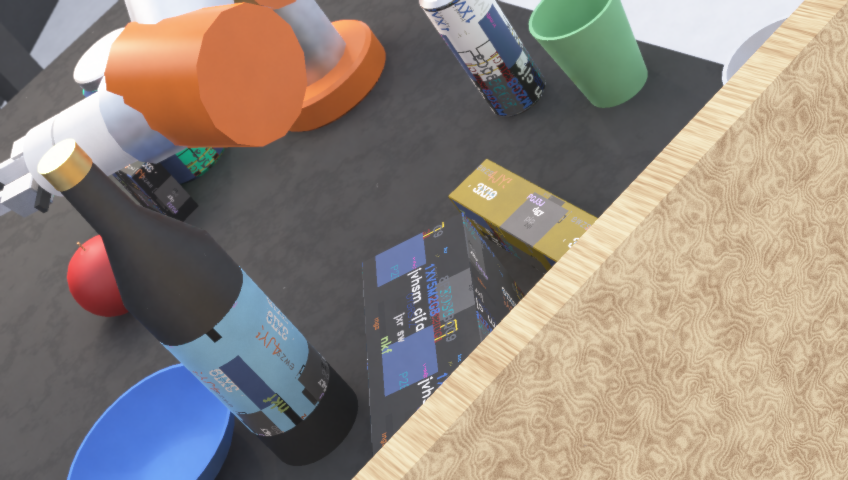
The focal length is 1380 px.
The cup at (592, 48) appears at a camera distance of 1074 millimetres.
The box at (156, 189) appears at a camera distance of 1340 millimetres.
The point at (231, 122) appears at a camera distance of 939 millimetres.
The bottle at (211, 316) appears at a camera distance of 930 millimetres.
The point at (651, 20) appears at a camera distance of 2706 millimetres.
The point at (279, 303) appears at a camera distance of 1184 millimetres.
